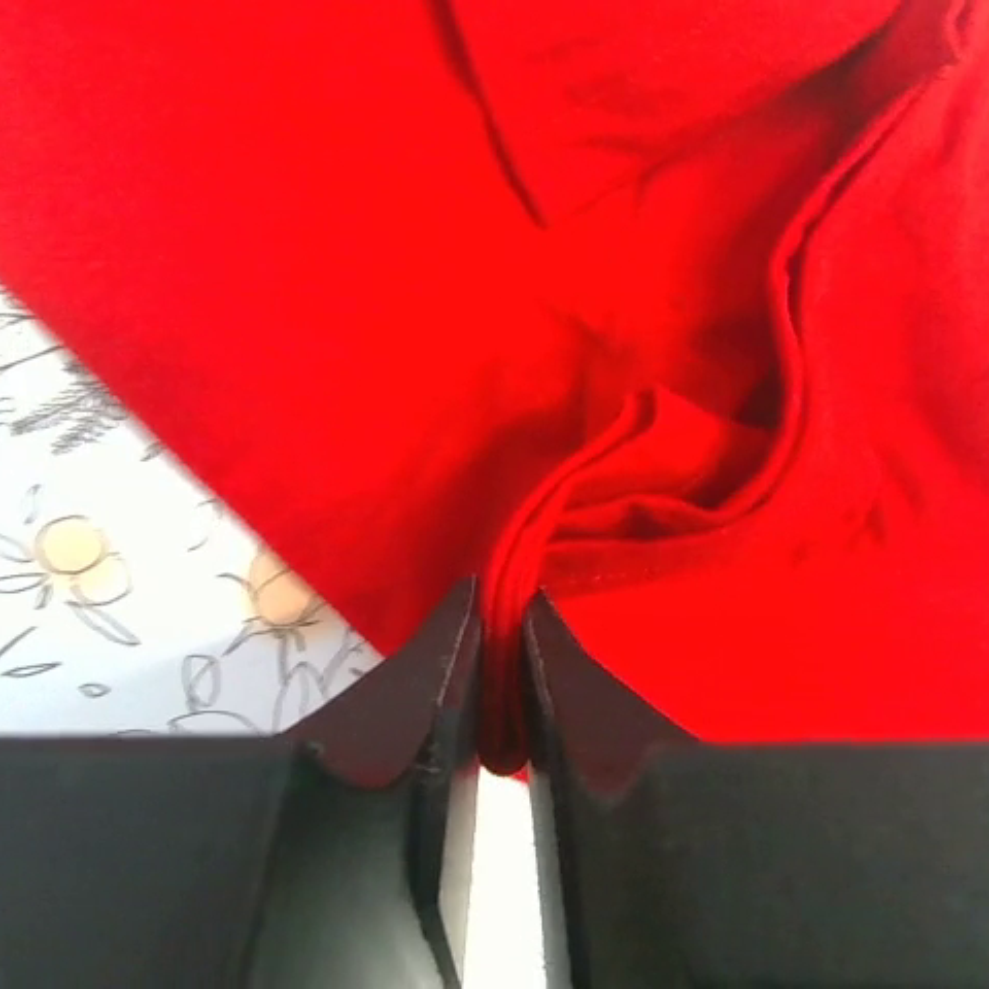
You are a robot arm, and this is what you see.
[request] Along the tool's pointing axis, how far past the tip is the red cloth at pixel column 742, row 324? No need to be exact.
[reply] around 6 centimeters
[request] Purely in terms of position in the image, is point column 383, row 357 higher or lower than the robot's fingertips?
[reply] higher
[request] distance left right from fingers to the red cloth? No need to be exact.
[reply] right 5 centimeters
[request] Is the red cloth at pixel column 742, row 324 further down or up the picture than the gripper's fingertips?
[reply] up
